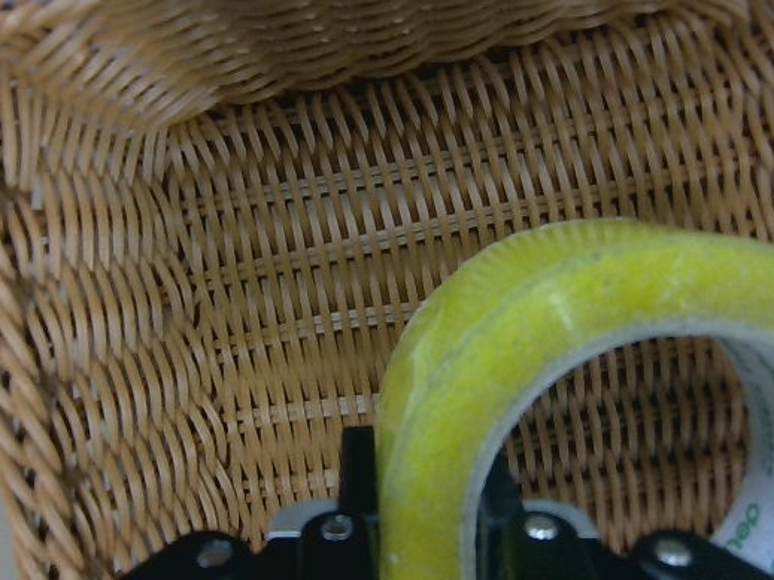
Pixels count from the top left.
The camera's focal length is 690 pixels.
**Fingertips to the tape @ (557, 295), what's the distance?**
5.7 cm, roughly.

